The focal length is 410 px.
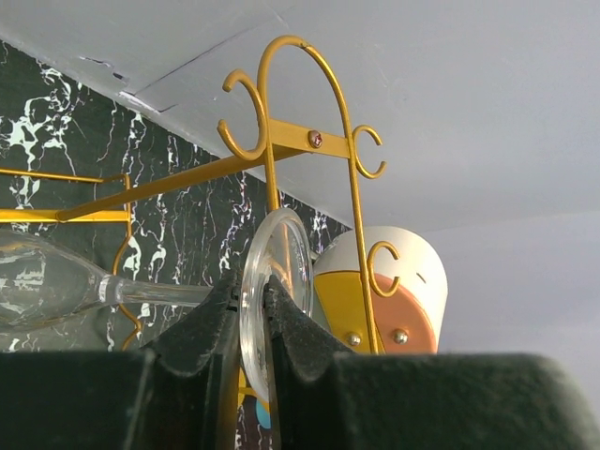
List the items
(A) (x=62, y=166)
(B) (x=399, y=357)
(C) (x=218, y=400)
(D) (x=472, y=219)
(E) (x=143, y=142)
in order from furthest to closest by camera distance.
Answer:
1. (D) (x=472, y=219)
2. (E) (x=143, y=142)
3. (A) (x=62, y=166)
4. (C) (x=218, y=400)
5. (B) (x=399, y=357)

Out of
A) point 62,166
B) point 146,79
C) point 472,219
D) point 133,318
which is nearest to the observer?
point 62,166

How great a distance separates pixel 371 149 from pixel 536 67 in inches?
9.62

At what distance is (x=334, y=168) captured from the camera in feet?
2.392

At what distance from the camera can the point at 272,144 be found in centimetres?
19.4

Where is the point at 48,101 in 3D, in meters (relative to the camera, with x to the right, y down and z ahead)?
(-0.276, -0.136, 0.417)

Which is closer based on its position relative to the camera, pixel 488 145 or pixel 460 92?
pixel 460 92

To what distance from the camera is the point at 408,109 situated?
22.42 inches

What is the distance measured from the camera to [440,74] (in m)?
0.503

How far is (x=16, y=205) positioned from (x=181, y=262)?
222 millimetres

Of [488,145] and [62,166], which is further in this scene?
[488,145]

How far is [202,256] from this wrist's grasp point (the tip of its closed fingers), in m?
0.455

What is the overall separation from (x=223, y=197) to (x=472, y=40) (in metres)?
0.393

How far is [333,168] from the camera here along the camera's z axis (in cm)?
72.9

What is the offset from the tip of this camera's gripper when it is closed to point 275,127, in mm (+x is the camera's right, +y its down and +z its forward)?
(6, -66, 48)

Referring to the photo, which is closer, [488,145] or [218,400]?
[218,400]

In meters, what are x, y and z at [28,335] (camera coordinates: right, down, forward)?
(-0.267, 0.109, 0.370)

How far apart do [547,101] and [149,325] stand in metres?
0.586

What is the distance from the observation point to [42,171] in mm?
401

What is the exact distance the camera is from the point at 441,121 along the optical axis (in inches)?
23.57

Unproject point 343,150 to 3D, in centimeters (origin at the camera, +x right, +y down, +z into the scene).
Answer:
(2.4, -4.2, 23.5)

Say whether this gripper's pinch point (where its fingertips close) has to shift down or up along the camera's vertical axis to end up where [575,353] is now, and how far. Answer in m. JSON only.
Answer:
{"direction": "down", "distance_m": 0.240}

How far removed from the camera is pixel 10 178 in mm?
373

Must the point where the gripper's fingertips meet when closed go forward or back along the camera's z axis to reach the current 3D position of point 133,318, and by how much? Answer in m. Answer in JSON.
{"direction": "forward", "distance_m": 0.307}

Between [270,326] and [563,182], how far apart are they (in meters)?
0.859

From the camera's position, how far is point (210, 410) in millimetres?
60

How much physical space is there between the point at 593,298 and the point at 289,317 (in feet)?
3.227
